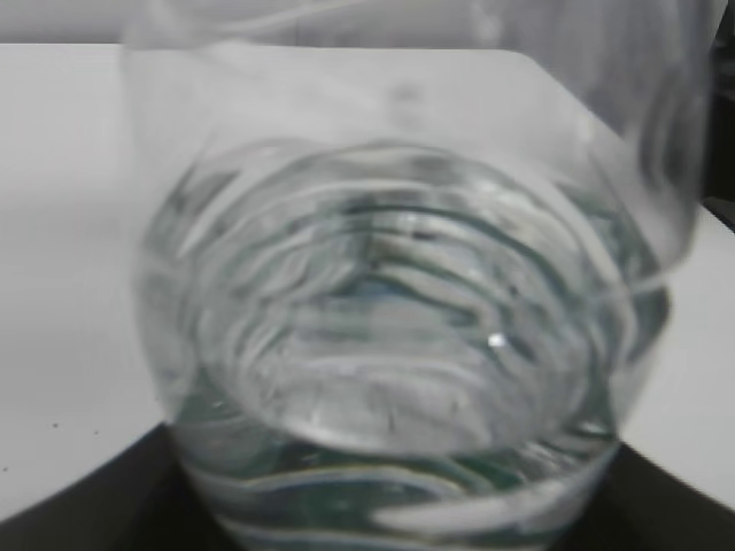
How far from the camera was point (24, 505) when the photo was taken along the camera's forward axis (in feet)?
0.463

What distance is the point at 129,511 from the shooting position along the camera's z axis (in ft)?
0.226

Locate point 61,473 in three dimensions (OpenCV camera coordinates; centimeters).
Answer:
(-8.0, 5.6, 14.8)

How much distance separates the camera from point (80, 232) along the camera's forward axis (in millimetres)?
242

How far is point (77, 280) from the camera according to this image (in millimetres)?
215

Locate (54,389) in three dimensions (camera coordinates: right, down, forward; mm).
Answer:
(-94, 40, 171)

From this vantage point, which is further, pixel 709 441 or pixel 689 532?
pixel 709 441

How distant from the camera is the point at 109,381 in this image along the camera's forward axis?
175mm

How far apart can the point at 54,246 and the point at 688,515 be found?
9.30 inches

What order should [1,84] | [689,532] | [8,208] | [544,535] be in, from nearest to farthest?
[689,532] < [544,535] < [8,208] < [1,84]

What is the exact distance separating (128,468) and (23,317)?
14.6cm

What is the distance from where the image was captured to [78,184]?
0.276 meters

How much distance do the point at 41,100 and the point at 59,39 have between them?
176 millimetres

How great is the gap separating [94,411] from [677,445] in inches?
6.68

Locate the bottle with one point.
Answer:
[402,346]

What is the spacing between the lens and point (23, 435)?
158mm

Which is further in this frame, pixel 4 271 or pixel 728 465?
pixel 4 271

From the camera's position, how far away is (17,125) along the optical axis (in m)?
0.329
